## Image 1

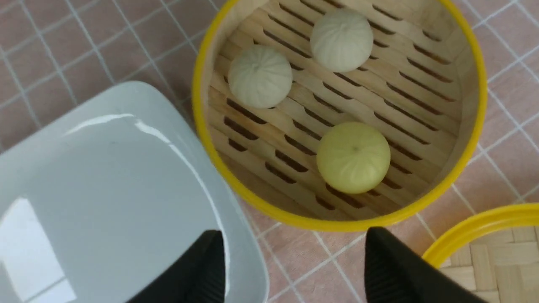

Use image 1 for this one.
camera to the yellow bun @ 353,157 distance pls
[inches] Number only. 10.5
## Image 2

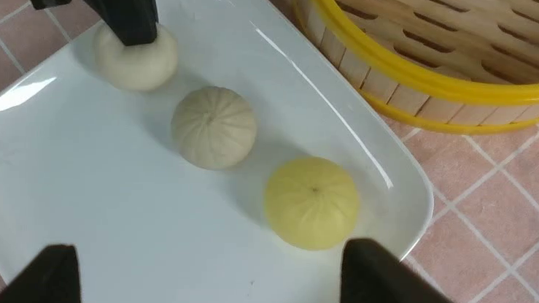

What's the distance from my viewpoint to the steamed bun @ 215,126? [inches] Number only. 15.5
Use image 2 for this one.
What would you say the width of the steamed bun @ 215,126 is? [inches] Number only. 2.1
